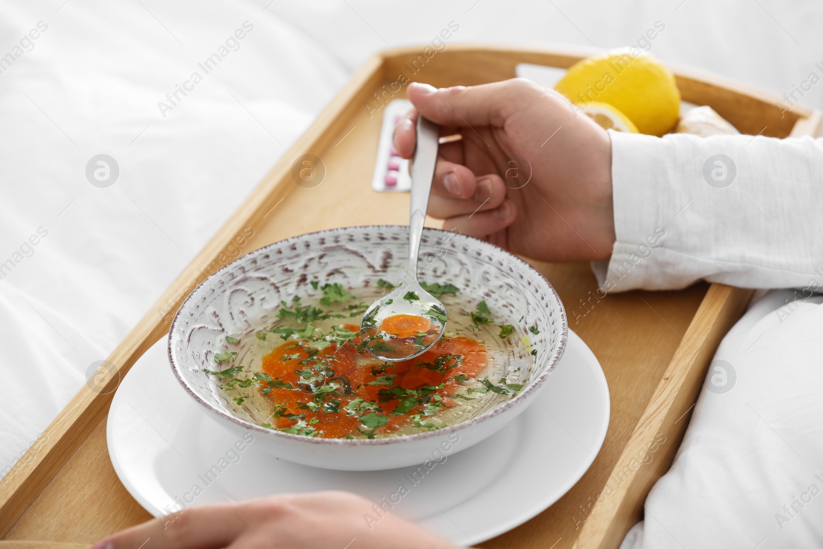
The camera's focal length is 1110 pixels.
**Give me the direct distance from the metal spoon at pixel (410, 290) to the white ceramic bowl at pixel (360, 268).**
46 mm.

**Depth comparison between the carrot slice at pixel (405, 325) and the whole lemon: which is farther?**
The whole lemon.

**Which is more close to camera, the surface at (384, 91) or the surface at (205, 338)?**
The surface at (205, 338).

